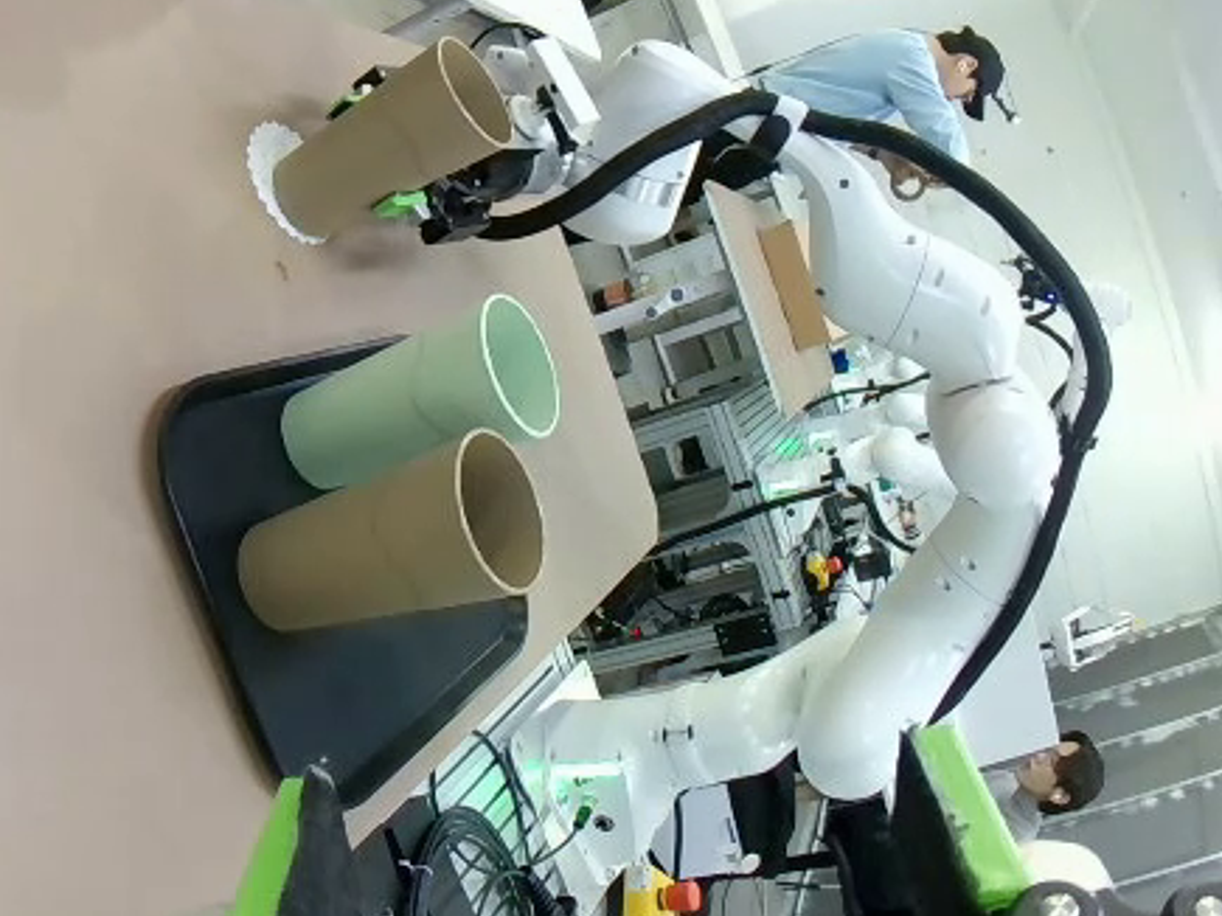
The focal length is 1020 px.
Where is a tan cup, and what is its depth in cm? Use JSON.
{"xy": [448, 529], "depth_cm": 48.4}
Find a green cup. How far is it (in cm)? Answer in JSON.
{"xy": [467, 375], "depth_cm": 55.7}
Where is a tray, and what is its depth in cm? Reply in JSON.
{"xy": [346, 698], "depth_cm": 61.4}
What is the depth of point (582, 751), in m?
1.083
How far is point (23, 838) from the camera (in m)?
0.385
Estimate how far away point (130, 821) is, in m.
0.443
